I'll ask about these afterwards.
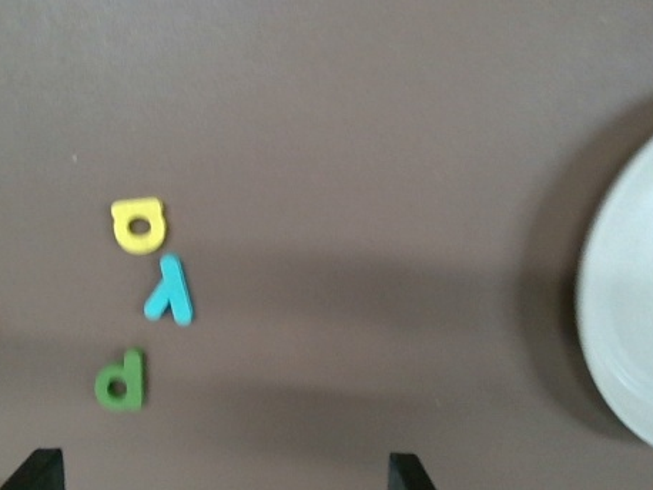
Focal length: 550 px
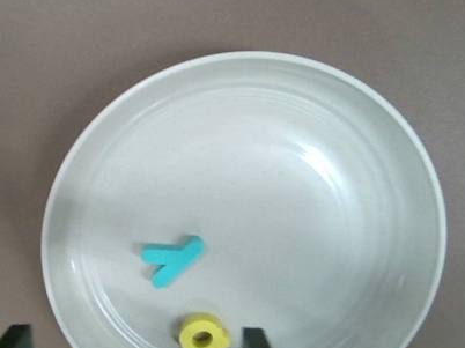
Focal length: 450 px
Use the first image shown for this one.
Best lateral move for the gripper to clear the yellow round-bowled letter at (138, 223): right.
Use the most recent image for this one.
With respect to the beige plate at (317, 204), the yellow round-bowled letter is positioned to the left in the frame.
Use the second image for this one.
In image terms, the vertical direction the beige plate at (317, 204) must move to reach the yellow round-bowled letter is down.
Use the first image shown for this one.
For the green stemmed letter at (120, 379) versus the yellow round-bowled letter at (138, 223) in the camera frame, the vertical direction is down.
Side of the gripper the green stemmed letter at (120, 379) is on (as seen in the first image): left
